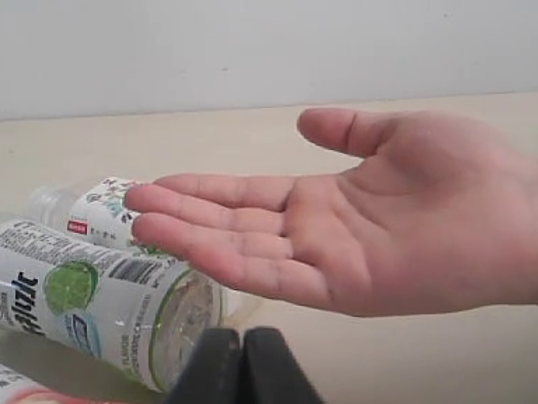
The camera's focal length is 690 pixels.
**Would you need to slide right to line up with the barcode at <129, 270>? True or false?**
False.

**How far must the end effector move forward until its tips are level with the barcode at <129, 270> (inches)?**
8.1 inches.

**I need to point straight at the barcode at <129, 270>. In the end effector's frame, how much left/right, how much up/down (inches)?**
2.1 inches left; 3.3 inches down.

